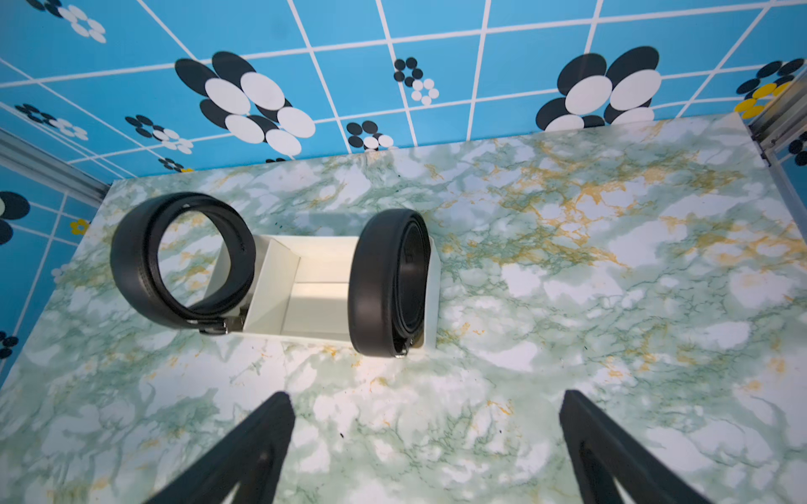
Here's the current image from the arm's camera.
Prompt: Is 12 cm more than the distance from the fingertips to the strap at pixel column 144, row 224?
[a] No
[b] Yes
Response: a

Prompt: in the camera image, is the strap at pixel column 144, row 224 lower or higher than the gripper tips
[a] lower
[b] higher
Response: b

